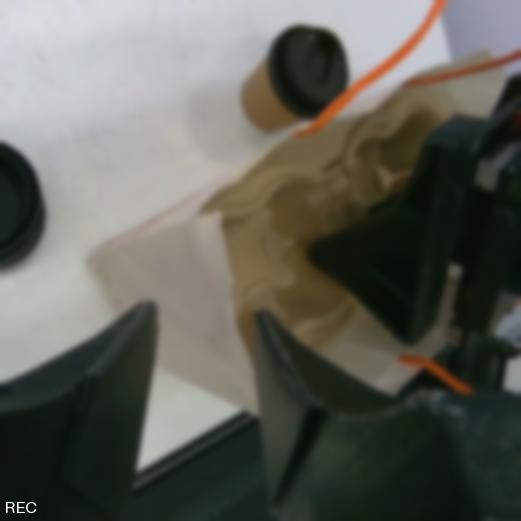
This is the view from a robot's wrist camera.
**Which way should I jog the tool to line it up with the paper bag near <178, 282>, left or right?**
left

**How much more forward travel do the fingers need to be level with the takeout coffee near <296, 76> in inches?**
around 11.4 inches

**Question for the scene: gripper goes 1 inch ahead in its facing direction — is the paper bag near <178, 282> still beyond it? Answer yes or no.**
yes

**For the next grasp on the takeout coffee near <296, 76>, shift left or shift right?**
right

